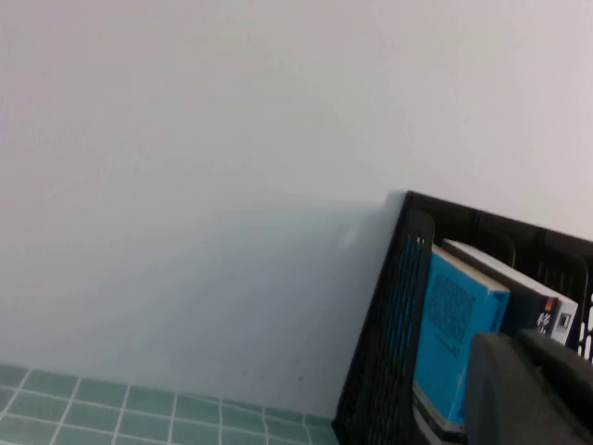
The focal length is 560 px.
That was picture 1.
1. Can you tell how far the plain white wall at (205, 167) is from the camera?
Maybe 23.1 in.
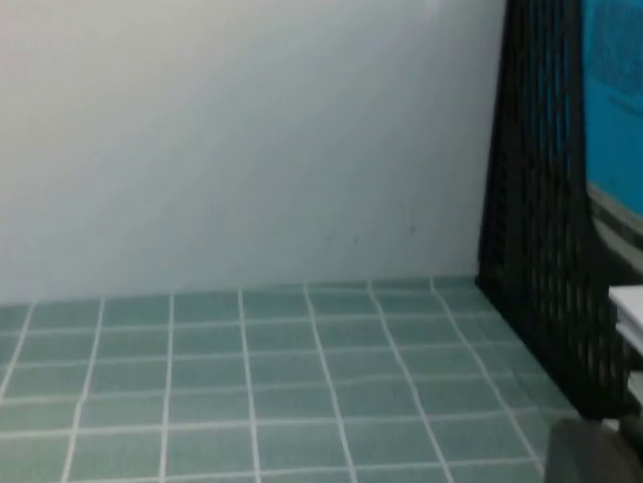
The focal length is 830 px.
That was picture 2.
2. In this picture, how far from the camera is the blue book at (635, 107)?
The blue book at (635, 107) sits about 16.3 in away.
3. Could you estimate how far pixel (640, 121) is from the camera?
About 16.2 in.
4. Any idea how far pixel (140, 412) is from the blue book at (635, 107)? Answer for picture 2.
My estimate is 12.4 in.
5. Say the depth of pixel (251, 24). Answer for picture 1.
About 22.2 in from the camera.
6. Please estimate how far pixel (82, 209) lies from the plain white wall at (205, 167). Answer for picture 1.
Around 5.1 in.
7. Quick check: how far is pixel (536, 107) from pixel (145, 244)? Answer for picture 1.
roughly 17.9 in
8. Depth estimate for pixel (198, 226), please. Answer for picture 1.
23.6 in from the camera.
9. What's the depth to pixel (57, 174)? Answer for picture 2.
I'd estimate 23.1 in.
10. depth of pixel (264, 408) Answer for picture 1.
Maybe 25.8 in.
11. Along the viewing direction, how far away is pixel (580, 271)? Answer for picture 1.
It's 23.7 in away.
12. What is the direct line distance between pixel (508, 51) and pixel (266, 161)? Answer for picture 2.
Somewhere around 7.2 in.
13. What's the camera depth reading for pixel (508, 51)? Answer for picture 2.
It's roughly 22.5 in from the lens.
